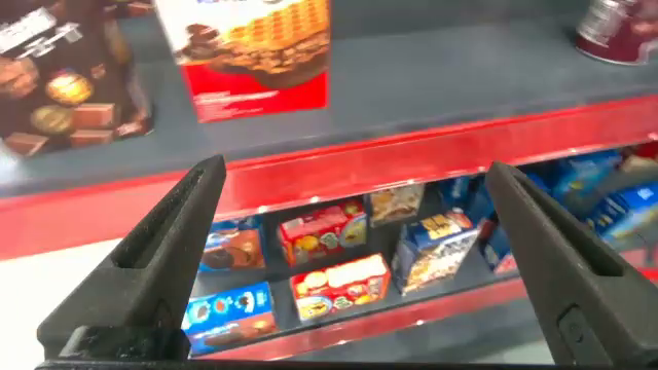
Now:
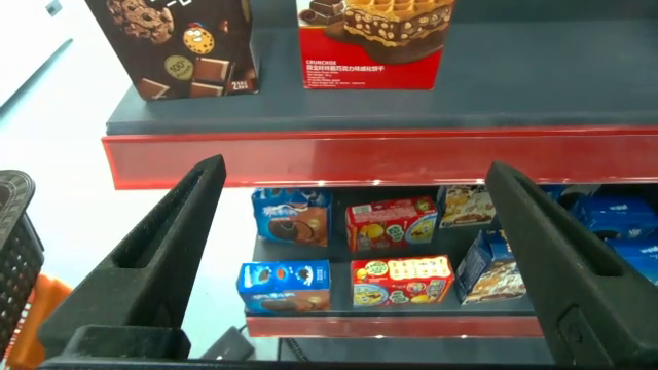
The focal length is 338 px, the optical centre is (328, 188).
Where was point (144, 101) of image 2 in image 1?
[16, 159]
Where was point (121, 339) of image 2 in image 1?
on the gripper
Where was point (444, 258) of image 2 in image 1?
[378, 256]
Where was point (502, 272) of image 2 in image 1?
[430, 259]
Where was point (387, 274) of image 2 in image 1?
[326, 284]
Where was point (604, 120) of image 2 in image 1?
[476, 117]
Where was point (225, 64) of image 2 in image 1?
[107, 109]
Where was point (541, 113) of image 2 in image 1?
[425, 117]
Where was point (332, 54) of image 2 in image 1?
[223, 86]
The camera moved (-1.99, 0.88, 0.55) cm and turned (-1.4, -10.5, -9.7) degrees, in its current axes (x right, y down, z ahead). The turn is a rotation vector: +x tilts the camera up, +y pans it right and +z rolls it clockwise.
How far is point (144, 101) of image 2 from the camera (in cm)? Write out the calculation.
Same point in image 1: (16, 159)
Lens distortion: small
With the camera's turn undone = (16, 159) rotated by (1.4, 10.5, 9.7) degrees = (122, 114)
Parallax in x = 122 − 144 = -22 px
Pixels from centre = 122 − 328 = -206 px
Depth = (focal length × move right − pixels from centre × move ahead) ÷ parallax = (338 × (-1.99) − (-206) × 0.55) ÷ (-22) = (-672.62 − (-113.3)) ÷ (-22) = -559.32 ÷ (-22) = 25.4 cm
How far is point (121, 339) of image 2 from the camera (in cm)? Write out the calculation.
Same point in image 1: it moves with the camera, so can't triangulate
Estimated depth ≈ 6.3 cm
